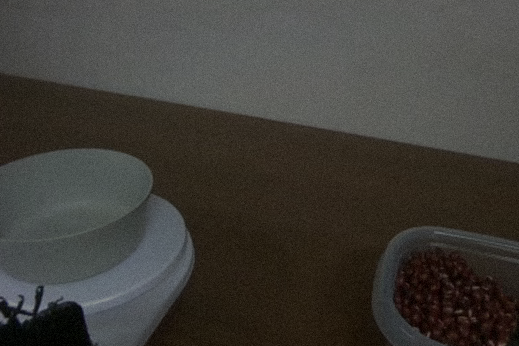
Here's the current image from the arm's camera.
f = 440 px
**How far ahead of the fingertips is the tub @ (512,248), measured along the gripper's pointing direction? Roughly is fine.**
About 18 cm along the axis.

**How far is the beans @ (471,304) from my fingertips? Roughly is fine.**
21 cm, roughly.

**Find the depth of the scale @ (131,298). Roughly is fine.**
Roughly 29 cm.

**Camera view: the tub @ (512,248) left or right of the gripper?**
Confirmed: right.

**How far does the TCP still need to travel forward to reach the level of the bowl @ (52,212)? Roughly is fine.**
Roughly 23 cm ahead of the tips.

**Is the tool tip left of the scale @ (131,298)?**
no

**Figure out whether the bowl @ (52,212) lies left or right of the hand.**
Hmm, left.

